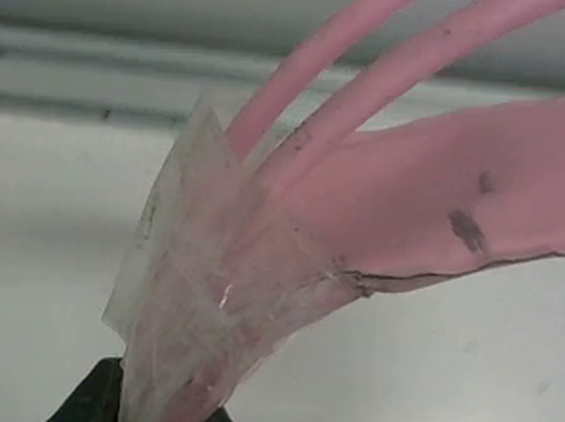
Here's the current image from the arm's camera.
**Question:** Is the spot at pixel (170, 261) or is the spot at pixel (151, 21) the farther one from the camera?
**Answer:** the spot at pixel (151, 21)

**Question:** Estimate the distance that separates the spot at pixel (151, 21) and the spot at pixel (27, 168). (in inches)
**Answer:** The distance is about 4.6 inches.

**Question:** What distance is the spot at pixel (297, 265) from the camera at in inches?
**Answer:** I'd say 4.3 inches.

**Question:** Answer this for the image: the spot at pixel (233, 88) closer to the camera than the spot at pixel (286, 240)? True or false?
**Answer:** false

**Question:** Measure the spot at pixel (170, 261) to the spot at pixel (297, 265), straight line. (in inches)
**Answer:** Roughly 0.8 inches.

